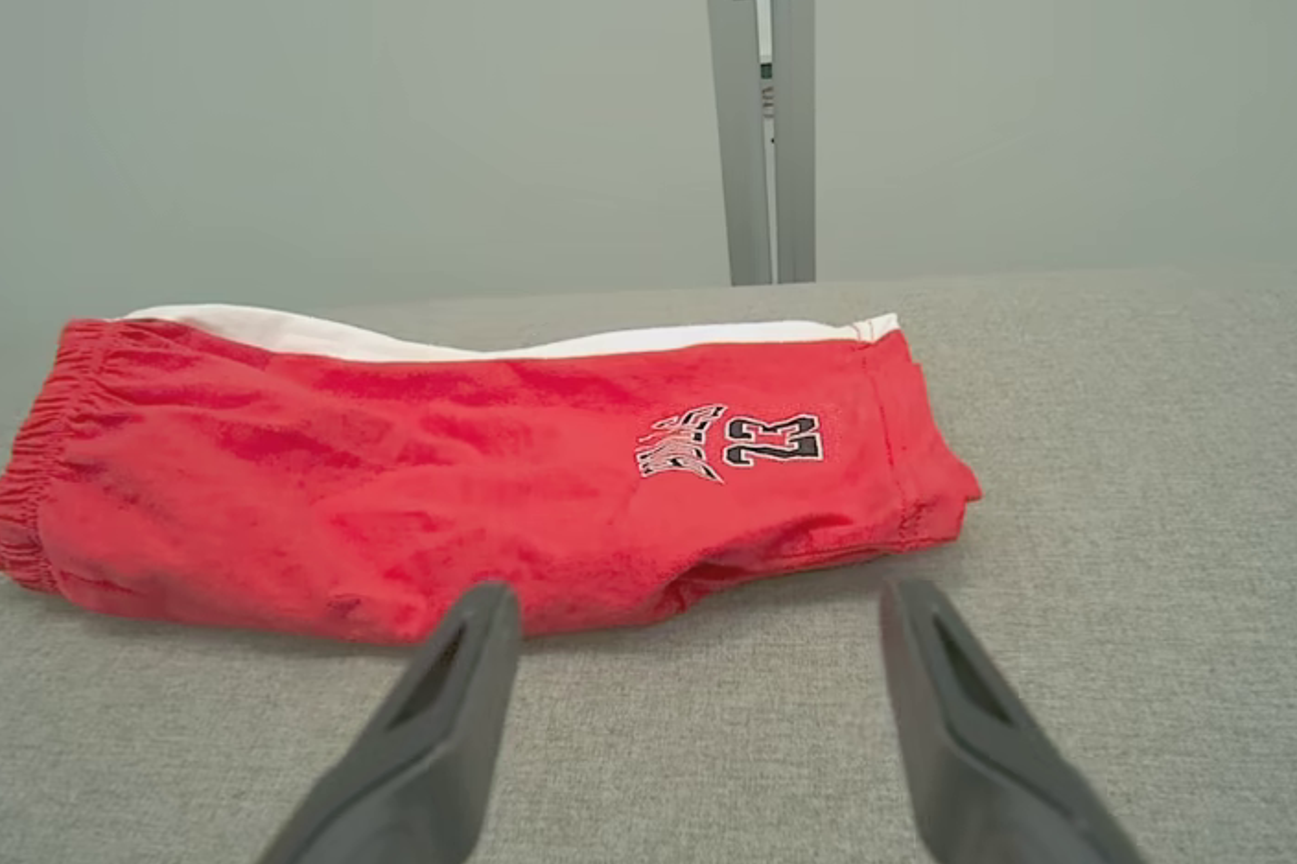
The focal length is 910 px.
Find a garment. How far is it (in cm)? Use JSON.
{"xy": [284, 474], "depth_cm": 29.0}
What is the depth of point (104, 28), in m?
0.735
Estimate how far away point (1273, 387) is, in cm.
33.7
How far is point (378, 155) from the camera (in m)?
0.770
